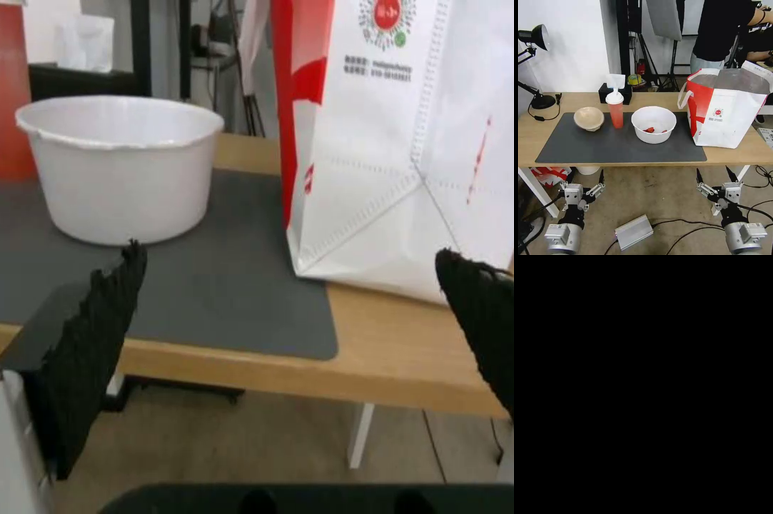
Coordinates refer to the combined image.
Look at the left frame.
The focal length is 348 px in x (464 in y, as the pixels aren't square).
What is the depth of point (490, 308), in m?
0.093
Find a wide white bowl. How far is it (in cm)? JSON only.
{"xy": [121, 164], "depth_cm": 33.4}
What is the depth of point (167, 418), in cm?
126.6
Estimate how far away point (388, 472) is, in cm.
120.3
